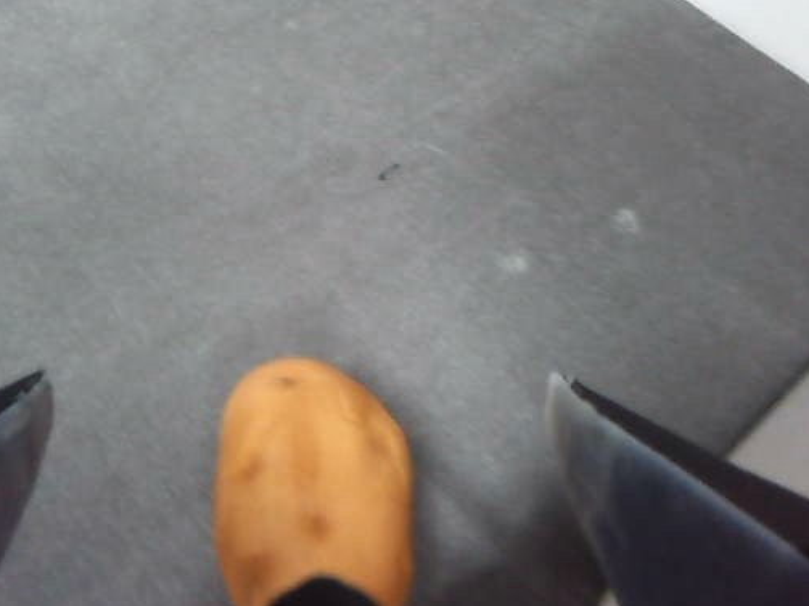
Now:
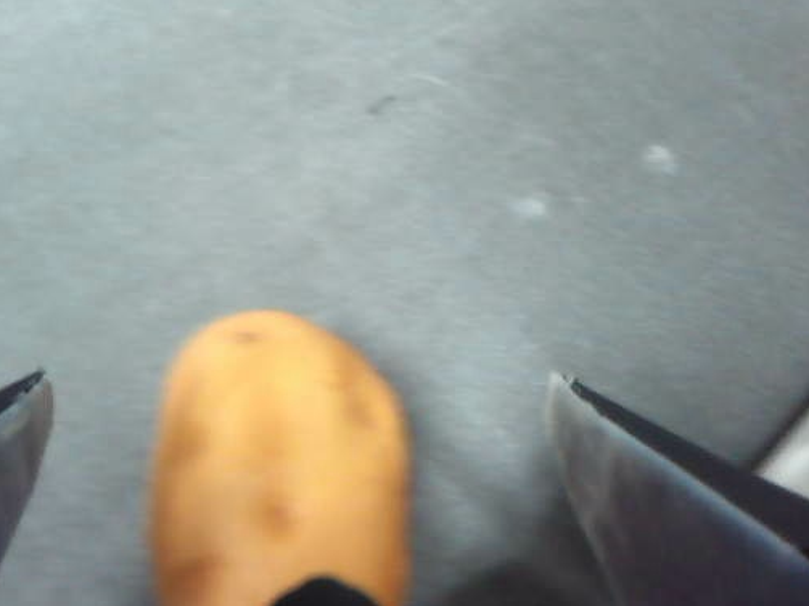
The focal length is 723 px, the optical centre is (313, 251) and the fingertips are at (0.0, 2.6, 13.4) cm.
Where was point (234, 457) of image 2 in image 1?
[280, 476]
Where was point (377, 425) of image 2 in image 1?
[388, 451]
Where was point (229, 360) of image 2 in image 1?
[273, 400]
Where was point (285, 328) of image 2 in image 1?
[315, 374]
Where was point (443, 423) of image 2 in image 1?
[441, 449]
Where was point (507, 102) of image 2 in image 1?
[496, 168]
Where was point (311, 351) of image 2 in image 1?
[336, 392]
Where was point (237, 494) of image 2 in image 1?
[285, 505]
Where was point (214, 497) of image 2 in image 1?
[267, 507]
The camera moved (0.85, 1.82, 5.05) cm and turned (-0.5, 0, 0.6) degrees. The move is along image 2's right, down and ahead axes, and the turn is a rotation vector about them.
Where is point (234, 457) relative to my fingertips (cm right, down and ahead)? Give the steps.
In image 1: (280, 476)
Lens distortion: small
With the camera's turn undone = (280, 476) rotated by (0.5, 0, -0.6) degrees = (282, 469)
Parallax in x = 282 - 234 = 48 px
Pixels from centre = 282 - 313 = -31 px
Depth = (focal length · move right - pixels from centre · move ahead) / parallax = (723 · 0.85 - (-31) · 5.05) / 48 = (614.55 - (-156.55)) / 48 = 771.1 / 48 = 16.1 cm
Right of the camera = (x - centre x) · depth / focal length = (234 - 313) · 16.1 / 723 = -1.8 cm
Down from the camera = (y - centre y) · depth / focal length = (457 - 251) · 16.1 / 723 = 4.6 cm
Offset = (right, down, depth) - fingertips = (-1.8, 4.6, 16.1) - (0.0, 2.6, 13.4) = (-1.8, 2.0, 2.7) cm
Is that point where the fingertips would close? no
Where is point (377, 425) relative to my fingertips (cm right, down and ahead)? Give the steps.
In image 1: (388, 451)
Lens distortion: small, but the point shifts too little to triangulate reliably
Depth ≈ 16.4 cm
Right of the camera = (x - centre x) · depth / focal length = (377 - 313) · 16.4 / 723 = 1.5 cm
Down from the camera = (y - centre y) · depth / focal length = (425 - 251) · 16.4 / 723 = 3.9 cm
Offset = (right, down, depth) - fingertips = (1.5, 3.9, 16.4) - (0.0, 2.6, 13.4) = (1.5, 1.3, 3.0) cm
Is that point where the fingertips would close? no
